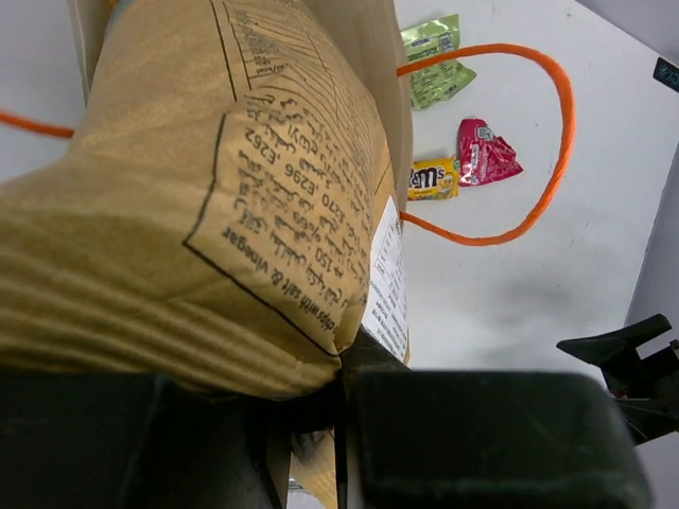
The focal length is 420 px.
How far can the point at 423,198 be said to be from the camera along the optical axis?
1.735 ft

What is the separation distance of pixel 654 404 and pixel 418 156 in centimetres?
37.9

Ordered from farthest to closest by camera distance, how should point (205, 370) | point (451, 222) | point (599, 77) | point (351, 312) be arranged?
point (599, 77) > point (451, 222) > point (351, 312) > point (205, 370)

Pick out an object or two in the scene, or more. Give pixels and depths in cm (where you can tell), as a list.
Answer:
- green packets (437, 64)
- pouch (202, 211): 5.5 cm
- pink-red packet (486, 154): 54.7 cm

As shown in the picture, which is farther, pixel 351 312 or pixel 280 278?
pixel 351 312

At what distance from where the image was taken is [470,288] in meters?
0.60

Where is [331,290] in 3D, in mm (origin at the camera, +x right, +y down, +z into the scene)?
(0, 6, 74)

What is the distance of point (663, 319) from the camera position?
487mm

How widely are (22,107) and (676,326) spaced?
3.202ft

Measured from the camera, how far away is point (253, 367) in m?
0.07

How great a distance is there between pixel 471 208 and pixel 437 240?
0.223 feet

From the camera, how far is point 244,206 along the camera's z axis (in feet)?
0.20

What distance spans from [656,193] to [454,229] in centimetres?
43.0

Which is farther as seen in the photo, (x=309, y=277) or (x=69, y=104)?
(x=69, y=104)

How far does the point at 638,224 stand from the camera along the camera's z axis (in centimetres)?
71.4

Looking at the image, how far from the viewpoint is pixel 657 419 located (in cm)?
43.7

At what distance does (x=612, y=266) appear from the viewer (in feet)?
2.32

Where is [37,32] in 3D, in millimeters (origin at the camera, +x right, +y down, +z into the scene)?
(-261, -201, 367)
